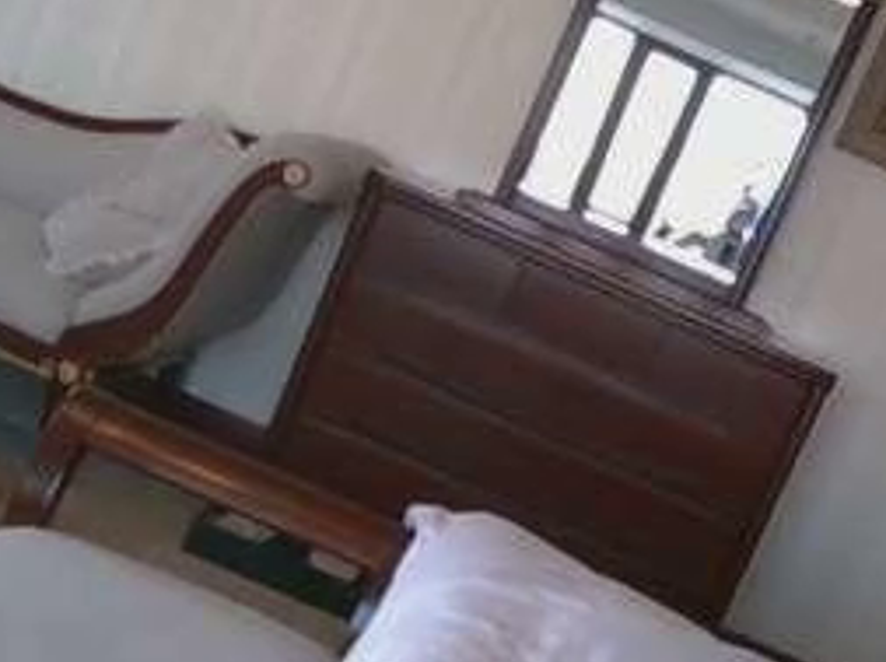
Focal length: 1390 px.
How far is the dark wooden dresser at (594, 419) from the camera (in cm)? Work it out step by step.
Actual size ~ 112.5 cm
Edge pixels: (320, 313), (780, 492)
Size in the image = sqrt((780 - 320)**2 + (492 - 313)**2) = 494 px
Depth = focal length * actual size / size in the image = 1390 * 112.5 / 494 = 316.5 cm
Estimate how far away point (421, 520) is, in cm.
176.4
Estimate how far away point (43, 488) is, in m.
1.659
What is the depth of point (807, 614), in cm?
370.8
